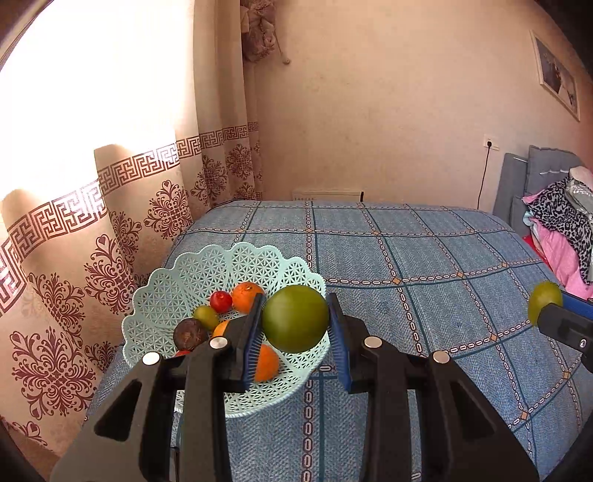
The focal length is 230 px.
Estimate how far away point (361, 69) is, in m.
0.93
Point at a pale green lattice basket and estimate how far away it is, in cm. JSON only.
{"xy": [174, 293], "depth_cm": 25.5}
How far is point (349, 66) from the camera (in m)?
0.92
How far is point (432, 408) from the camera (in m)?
0.05
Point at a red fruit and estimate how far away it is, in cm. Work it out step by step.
Position in the image: (221, 300)
Edges: (220, 290), (220, 314)
Apparent size = 314 - 290 = 24 px
Actual size ≈ 2.8 cm
Distance from the camera = focal length × actual size / apparent size = 230 × 2.8 / 24 = 26.8 cm
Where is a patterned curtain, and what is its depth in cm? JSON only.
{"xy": [122, 208], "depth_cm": 36.1}
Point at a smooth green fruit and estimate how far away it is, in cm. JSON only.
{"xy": [295, 319], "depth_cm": 9.8}
